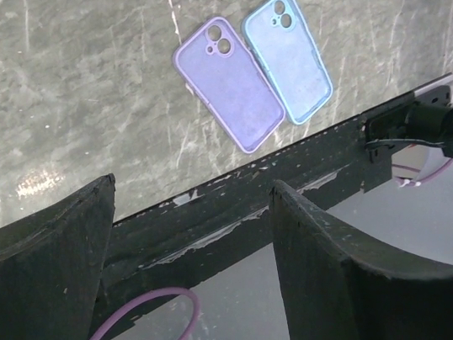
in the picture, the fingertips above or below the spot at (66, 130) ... below
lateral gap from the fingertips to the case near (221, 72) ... right 2.0cm
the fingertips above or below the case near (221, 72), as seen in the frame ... below
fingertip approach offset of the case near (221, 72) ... 23.3cm
